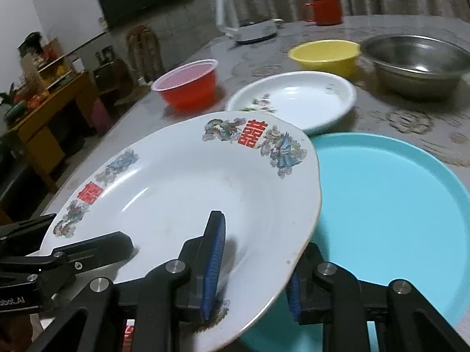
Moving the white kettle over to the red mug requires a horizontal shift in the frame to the right.
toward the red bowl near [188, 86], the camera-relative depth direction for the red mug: closer
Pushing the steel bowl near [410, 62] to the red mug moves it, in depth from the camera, farther
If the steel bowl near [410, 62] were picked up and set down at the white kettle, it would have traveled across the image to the left.
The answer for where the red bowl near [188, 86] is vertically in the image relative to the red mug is down.
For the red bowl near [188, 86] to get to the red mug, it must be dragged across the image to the right.
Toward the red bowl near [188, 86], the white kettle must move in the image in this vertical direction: down.
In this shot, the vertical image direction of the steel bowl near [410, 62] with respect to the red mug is down.
